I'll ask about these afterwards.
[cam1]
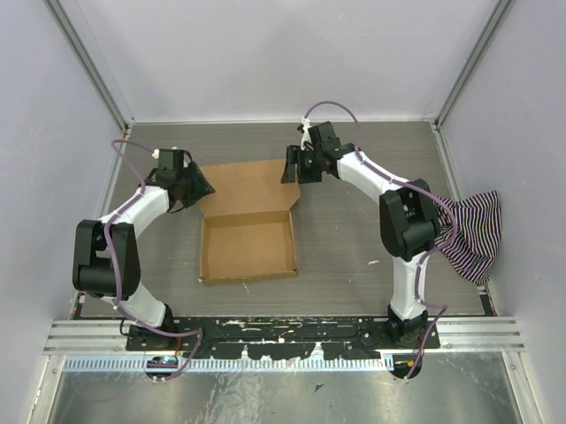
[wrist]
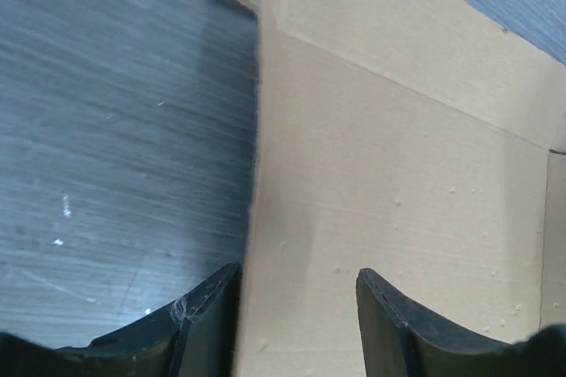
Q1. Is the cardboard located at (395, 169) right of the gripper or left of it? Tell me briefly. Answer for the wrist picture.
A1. To grasp the cardboard located at (395, 169), the jaws have to slide right.

